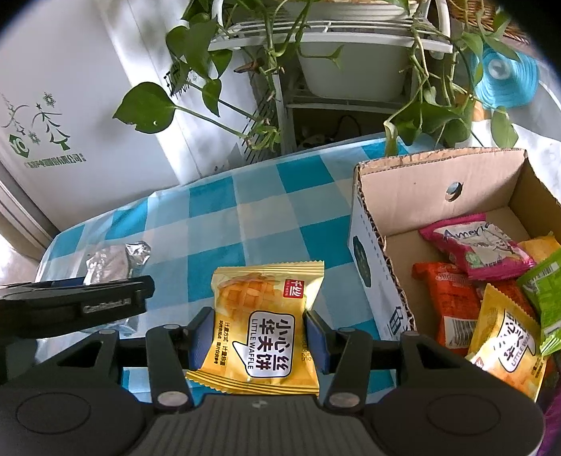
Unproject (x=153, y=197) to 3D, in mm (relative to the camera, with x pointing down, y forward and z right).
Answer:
(-39, 346, -158)

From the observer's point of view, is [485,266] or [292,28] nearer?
[485,266]

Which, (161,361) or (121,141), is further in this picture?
(121,141)

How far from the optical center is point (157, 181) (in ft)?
1.162

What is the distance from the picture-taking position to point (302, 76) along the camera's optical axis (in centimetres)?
53.5

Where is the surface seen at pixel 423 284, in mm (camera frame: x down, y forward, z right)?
(41, 202, 107)

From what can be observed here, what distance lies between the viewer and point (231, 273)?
149 mm

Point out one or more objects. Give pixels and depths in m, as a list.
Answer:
- yellow Little Waffle packet [262,323]: 0.129 m
- foil packet [113,263]: 0.201 m
- open cardboard box [424,187]: 0.207 m

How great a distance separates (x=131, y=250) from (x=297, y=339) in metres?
0.161

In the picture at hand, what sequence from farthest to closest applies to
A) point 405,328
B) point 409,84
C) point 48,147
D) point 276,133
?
point 409,84
point 48,147
point 276,133
point 405,328

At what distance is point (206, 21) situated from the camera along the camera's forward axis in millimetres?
211

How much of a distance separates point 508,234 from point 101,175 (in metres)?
0.504

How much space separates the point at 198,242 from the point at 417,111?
0.815 feet

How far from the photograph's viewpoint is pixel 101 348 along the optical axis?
0.223ft

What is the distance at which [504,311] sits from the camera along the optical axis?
4.89 inches

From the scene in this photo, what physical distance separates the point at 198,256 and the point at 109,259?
0.298ft

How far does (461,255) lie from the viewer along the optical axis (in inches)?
7.01

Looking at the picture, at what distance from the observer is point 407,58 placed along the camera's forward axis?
0.392 metres
